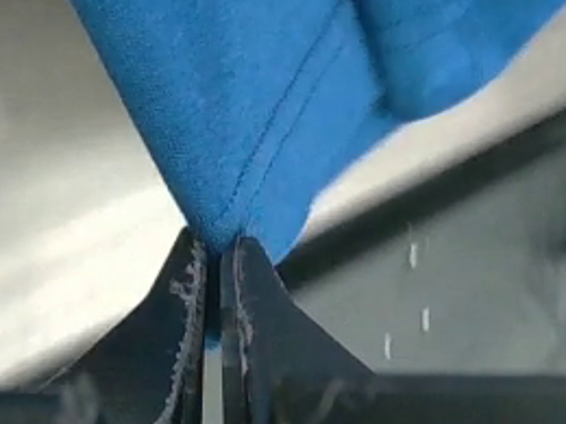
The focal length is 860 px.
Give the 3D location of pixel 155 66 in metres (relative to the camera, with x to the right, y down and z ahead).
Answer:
(-0.025, -0.028, 0.163)

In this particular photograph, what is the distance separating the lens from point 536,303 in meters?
0.342

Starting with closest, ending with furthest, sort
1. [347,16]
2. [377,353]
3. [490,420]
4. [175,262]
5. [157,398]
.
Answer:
[490,420] < [157,398] < [175,262] < [347,16] < [377,353]

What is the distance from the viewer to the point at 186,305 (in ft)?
0.362

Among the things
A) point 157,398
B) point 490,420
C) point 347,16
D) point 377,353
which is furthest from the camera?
point 377,353

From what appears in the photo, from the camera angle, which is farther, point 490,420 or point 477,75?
point 477,75

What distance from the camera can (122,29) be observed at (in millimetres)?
160

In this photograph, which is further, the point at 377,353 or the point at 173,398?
the point at 377,353

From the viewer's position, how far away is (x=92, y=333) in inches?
8.83

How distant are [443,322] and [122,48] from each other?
0.186 meters

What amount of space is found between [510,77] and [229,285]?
0.668 feet

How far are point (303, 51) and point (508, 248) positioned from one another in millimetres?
151

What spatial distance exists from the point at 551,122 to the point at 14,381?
0.212 m

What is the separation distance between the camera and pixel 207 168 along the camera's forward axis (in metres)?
0.162

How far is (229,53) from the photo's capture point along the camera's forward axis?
0.591 ft

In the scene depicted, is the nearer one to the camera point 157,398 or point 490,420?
point 490,420

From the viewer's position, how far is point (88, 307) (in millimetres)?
221

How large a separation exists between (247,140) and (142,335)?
8.3cm

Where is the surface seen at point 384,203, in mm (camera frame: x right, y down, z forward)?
(32, -3, 278)

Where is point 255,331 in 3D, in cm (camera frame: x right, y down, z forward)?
(-0.3, 1.4, 10.1)

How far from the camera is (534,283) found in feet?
1.108

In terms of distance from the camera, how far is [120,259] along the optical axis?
8.78 inches

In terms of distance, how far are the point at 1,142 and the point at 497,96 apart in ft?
0.569
